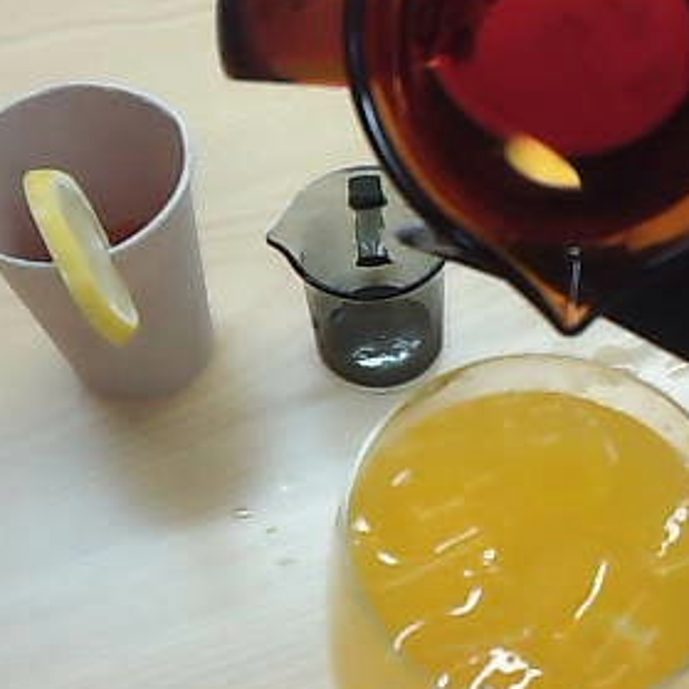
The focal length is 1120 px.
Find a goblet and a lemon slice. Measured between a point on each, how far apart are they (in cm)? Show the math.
Goblet: at (537, 598), depth ≈ 16.8 cm
Lemon slice: at (75, 253), depth ≈ 30.5 cm
Difference across the image ≈ 14.1 cm
Depth difference = 30.5 - 16.8 = 13.7 cm
Total distance = sqrt(difference across the image^2 + depth difference^2) = sqrt(14.1^2 + 13.7^2) = 19.7 cm
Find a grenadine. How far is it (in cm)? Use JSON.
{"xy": [564, 23], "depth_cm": 15.5}
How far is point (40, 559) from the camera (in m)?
0.386
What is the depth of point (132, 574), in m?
0.384
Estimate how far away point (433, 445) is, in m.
0.181
